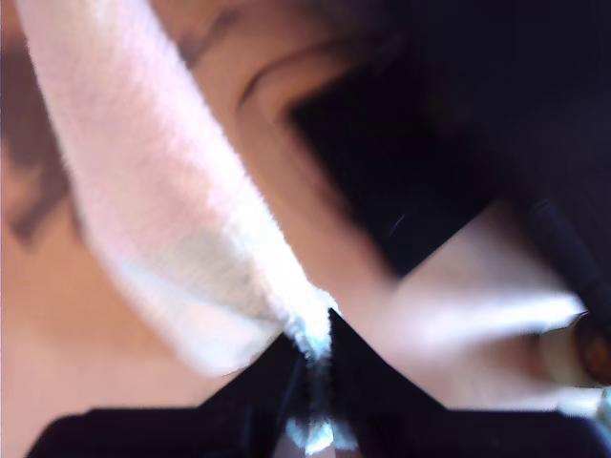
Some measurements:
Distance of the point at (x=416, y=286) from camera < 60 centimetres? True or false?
True.
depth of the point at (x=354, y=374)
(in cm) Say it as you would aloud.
Nine centimetres.
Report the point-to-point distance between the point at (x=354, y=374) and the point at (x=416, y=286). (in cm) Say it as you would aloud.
Thirty-one centimetres.
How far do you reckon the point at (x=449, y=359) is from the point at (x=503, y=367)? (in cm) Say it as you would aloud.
Six centimetres.
